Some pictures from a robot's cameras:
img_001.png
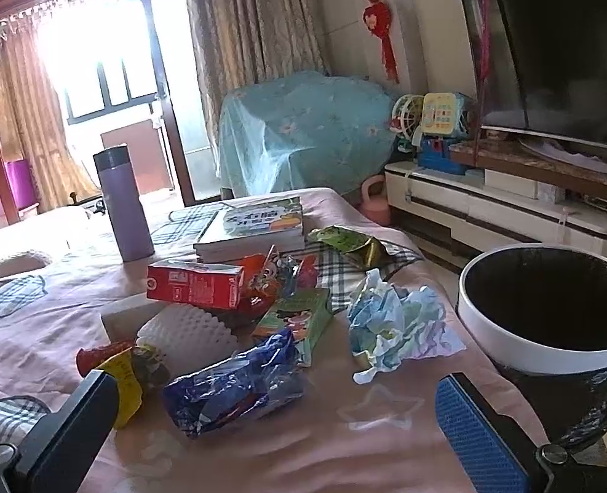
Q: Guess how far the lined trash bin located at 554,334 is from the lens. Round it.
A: about 0.36 m
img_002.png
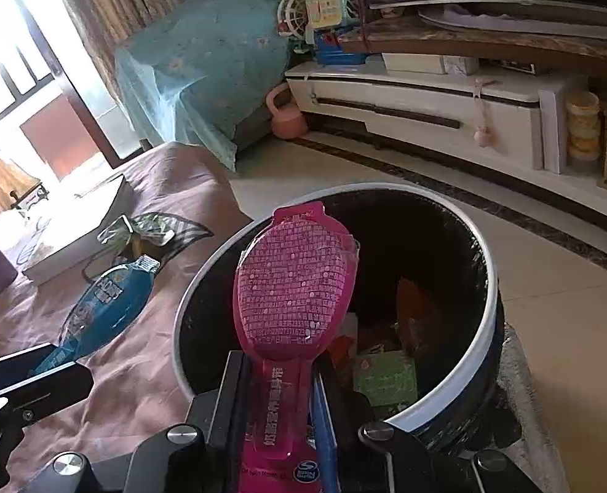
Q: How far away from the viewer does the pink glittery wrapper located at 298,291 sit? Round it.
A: about 0.12 m
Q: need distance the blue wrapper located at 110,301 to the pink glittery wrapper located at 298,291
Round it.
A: about 0.09 m
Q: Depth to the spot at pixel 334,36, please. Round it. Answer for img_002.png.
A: about 1.28 m
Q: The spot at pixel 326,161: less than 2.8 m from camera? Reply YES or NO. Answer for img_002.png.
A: YES
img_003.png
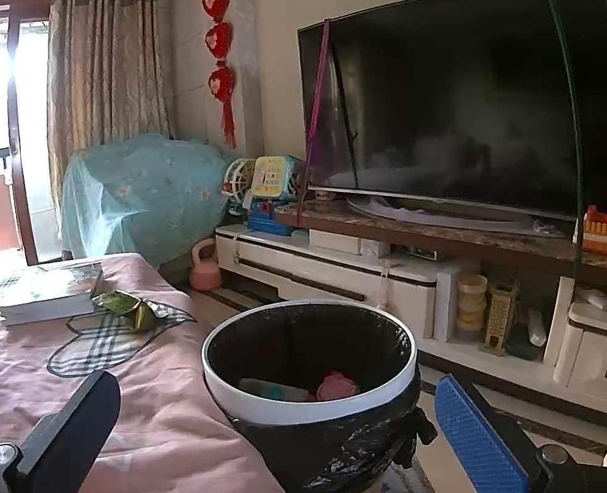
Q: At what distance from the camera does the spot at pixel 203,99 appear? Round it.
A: about 2.32 m
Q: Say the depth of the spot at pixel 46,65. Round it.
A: about 1.87 m
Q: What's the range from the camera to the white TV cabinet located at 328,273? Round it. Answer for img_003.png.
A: about 1.34 m
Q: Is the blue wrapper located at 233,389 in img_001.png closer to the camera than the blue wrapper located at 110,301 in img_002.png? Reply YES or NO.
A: NO
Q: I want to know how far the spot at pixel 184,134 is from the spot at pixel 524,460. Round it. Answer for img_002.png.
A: about 1.66 m
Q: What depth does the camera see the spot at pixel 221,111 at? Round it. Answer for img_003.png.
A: about 2.06 m
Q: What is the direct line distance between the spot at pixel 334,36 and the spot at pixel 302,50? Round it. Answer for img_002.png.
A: about 0.29 m
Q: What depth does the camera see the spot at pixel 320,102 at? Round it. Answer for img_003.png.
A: about 1.43 m
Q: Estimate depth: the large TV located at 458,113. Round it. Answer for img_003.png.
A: about 1.09 m
